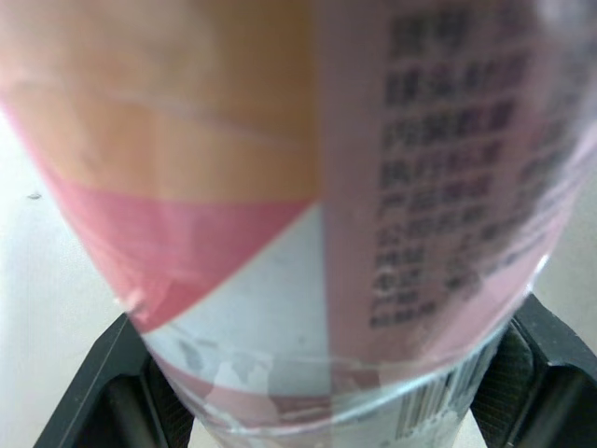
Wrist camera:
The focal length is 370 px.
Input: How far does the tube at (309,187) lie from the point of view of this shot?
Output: 4.2 cm
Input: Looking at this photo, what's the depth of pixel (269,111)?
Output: 4.0 cm
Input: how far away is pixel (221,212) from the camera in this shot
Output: 4.3 cm
